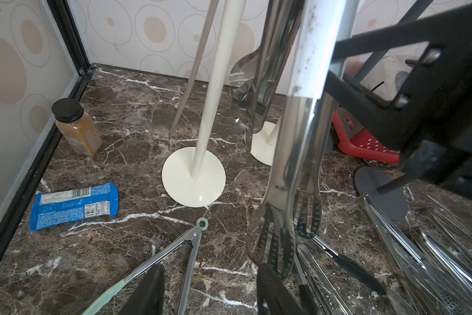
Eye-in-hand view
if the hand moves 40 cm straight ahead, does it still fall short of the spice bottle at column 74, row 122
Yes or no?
No.
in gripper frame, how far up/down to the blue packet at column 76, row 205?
Shift 11.5 cm down.
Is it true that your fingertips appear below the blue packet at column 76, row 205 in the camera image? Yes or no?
Yes.
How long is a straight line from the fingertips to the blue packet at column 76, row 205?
My estimate: 32.9 cm.
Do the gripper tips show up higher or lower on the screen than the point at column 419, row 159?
The gripper tips are lower in the picture.
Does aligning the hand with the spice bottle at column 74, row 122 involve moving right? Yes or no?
No.
